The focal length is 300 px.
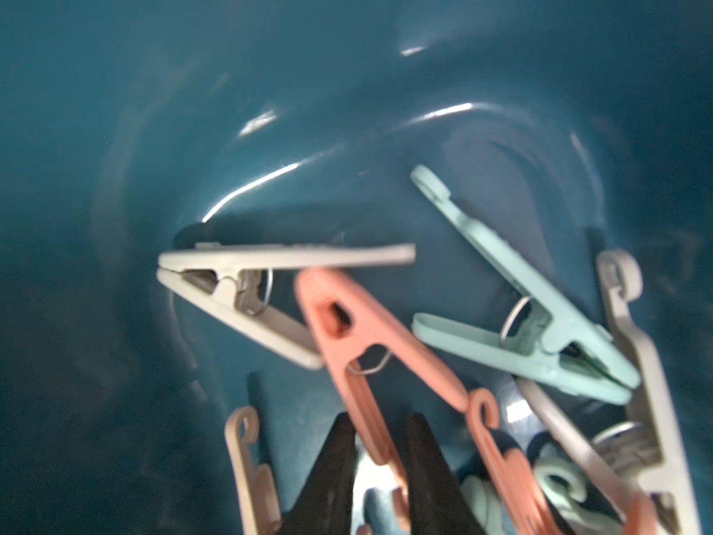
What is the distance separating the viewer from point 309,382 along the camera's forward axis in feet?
0.34

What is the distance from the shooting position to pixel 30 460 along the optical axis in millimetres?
73

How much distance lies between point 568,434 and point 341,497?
6.1 cm

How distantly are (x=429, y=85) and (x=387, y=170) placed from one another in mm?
24

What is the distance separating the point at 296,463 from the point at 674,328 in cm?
11.7

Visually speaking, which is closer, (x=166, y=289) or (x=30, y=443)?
(x=30, y=443)

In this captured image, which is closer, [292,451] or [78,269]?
[78,269]

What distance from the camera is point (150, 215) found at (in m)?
0.09

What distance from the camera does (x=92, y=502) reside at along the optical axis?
0.08 meters

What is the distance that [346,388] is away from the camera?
0.279 feet

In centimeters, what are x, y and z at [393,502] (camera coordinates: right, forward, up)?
(1.3, 9.9, -7.2)

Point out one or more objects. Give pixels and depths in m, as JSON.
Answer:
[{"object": "whitish pin", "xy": [280, 257], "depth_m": 0.085}, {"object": "pink pin", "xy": [313, 292], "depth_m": 0.081}, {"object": "mint pin", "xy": [558, 342], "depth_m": 0.074}]

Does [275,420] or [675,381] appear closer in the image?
[675,381]

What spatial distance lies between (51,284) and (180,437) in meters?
0.05

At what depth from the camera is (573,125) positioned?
7.3cm

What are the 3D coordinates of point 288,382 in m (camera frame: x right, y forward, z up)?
(-0.022, 0.103, -0.036)

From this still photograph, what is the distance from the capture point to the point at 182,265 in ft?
0.31

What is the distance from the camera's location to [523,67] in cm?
6.9
